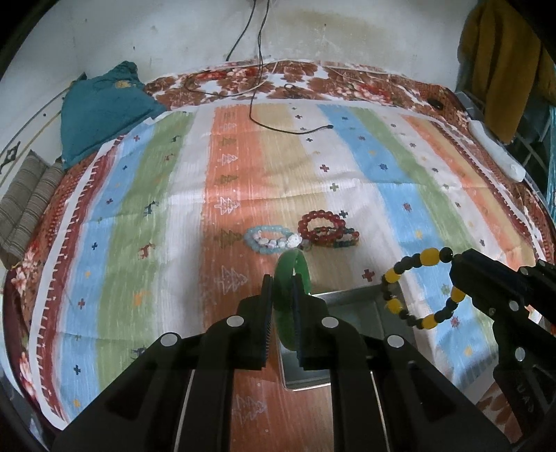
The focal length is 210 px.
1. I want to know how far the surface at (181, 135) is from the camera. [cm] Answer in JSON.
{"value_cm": 46.7}
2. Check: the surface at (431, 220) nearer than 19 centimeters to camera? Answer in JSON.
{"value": false}
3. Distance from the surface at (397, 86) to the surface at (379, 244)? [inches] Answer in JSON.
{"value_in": 35.6}
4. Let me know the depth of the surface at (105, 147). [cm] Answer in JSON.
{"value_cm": 44.2}
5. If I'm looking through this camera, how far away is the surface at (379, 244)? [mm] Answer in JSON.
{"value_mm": 310}
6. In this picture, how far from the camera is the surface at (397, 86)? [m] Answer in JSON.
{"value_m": 0.729}
